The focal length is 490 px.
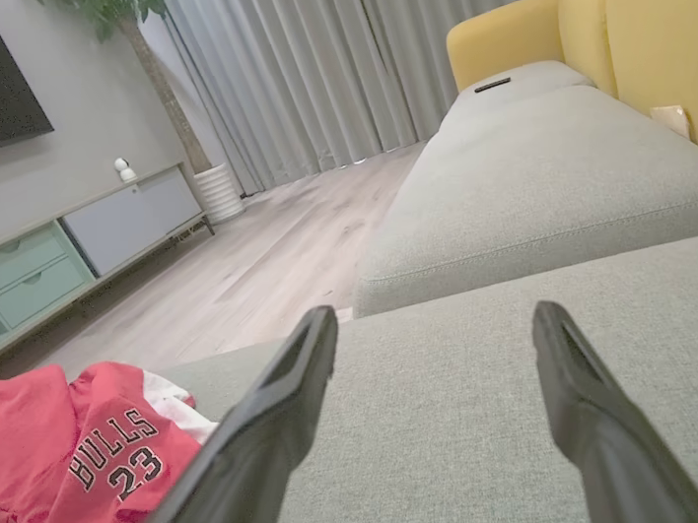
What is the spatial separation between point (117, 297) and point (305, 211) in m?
1.08

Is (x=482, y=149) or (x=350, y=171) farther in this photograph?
(x=350, y=171)

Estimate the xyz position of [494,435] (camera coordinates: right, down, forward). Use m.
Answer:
(0.080, 0.098, 0.259)

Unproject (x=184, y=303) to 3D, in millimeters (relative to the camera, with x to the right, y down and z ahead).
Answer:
(-672, 179, 2147)

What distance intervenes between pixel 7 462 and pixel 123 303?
7.667ft

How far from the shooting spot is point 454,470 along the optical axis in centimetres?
25.1

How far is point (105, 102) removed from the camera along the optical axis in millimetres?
3301

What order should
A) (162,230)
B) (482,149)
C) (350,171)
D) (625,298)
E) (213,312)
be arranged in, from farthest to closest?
(350,171) → (162,230) → (213,312) → (482,149) → (625,298)

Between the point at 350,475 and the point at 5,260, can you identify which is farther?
the point at 5,260

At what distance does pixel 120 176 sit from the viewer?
10.699 feet

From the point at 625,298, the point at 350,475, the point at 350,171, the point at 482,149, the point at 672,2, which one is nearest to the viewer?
the point at 350,475

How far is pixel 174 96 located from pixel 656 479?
4.18m

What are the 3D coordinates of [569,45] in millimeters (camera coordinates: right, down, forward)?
(1004, -995, 2130)

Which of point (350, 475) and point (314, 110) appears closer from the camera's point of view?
point (350, 475)

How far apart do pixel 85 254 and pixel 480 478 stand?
8.443 ft

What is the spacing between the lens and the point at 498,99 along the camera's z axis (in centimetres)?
156.0

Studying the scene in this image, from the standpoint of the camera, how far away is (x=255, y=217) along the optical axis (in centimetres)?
334.7

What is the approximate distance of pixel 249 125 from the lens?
4141 mm

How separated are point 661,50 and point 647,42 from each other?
91 mm

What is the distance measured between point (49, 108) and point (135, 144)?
1.850 ft

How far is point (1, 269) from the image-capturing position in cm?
213.3

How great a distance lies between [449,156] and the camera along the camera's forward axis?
105.5cm

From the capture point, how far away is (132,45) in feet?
11.16
